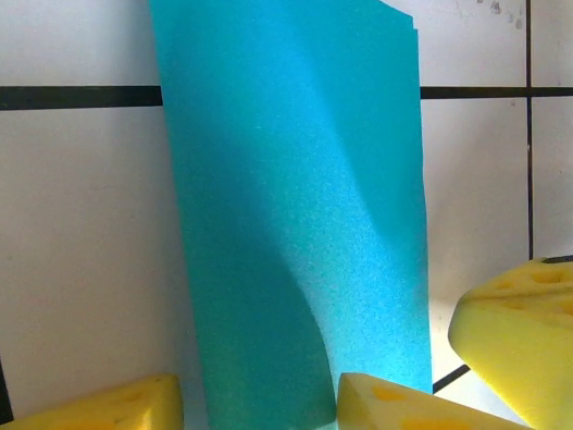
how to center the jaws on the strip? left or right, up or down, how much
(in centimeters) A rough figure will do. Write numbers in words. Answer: One centimetre to the right / three centimetres up
